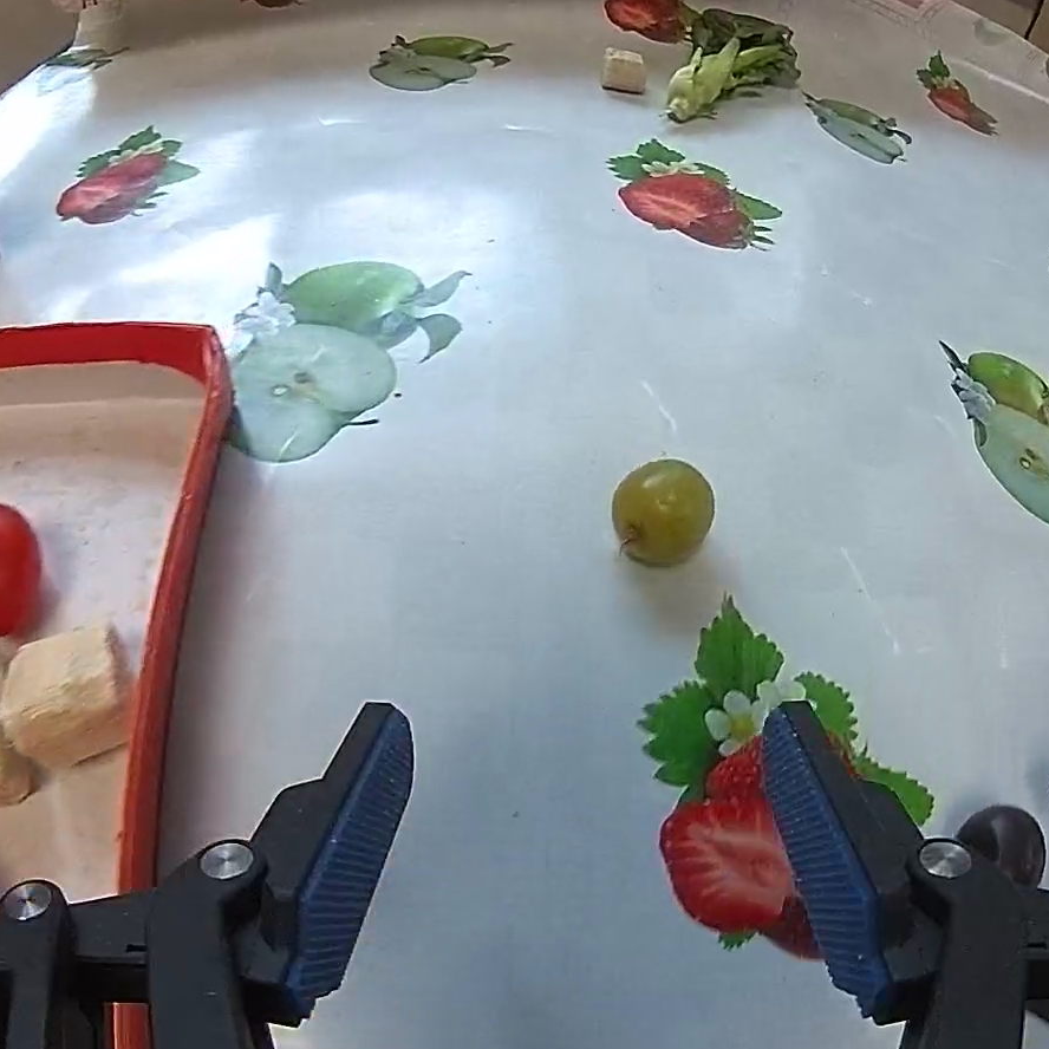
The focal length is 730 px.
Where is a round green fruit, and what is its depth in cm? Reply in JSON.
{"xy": [664, 502], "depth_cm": 17.9}
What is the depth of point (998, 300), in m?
0.31
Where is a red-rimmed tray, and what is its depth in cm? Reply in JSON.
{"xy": [73, 422], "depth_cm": 18.7}
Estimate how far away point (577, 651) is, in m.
0.18
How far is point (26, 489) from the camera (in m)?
0.17
